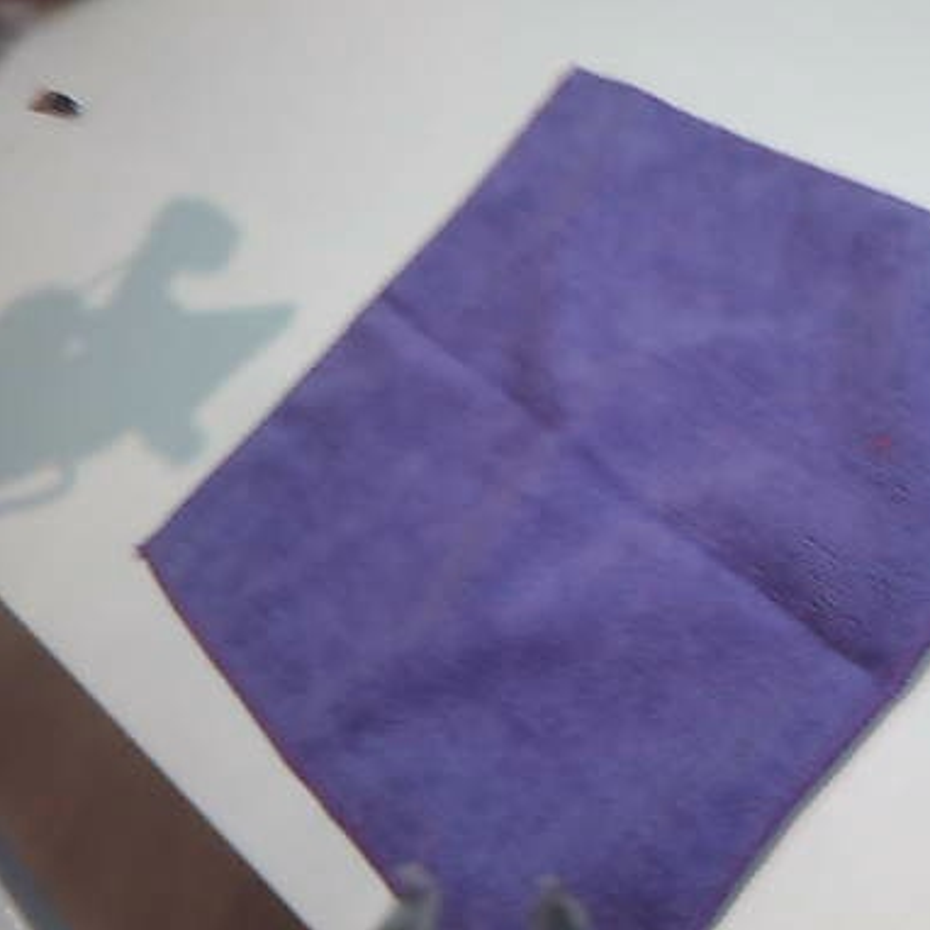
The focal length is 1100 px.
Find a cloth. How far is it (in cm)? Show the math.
Pixel: (636, 495)
Endpoints: (351, 833), (866, 188)
Span in the image = √((866 − 351)² + (833 − 188)²) = 825 px
Physical span ≈ 30.4 cm
Distance = focal length × physical span / span in the image = 1100 × 30.4 / 825 = 40.5 cm
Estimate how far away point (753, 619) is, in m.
0.350
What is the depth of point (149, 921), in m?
0.409
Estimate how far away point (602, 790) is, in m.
0.341
